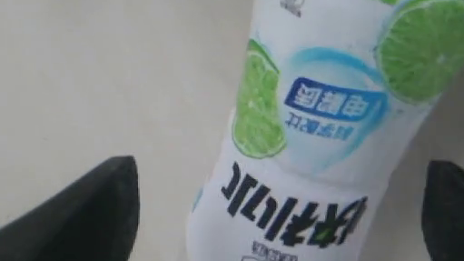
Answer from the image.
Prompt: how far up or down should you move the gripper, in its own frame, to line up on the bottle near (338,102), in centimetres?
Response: 2.3 cm up.

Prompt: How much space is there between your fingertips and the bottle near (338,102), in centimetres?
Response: 2.7 cm.

